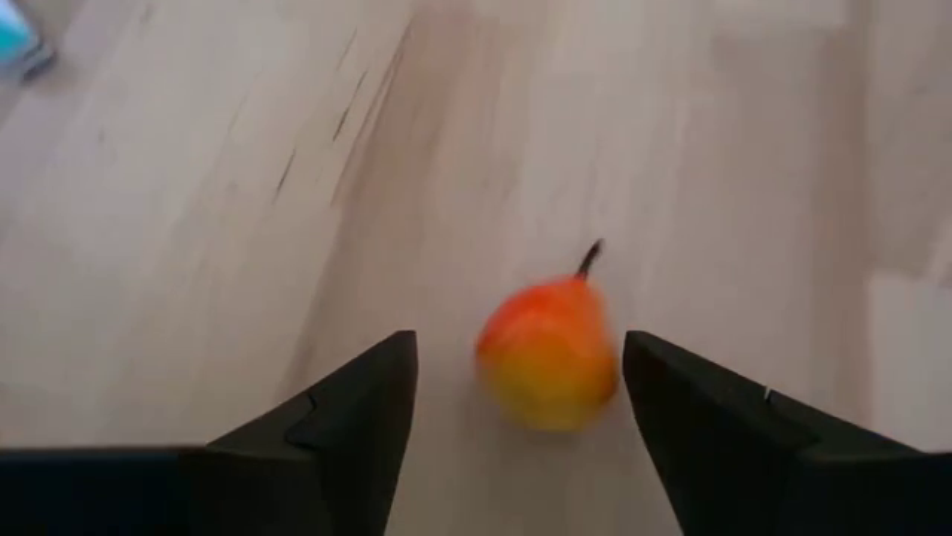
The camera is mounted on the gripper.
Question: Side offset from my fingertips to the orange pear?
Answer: 4mm to the right.

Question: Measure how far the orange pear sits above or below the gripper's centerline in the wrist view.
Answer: 7mm up.

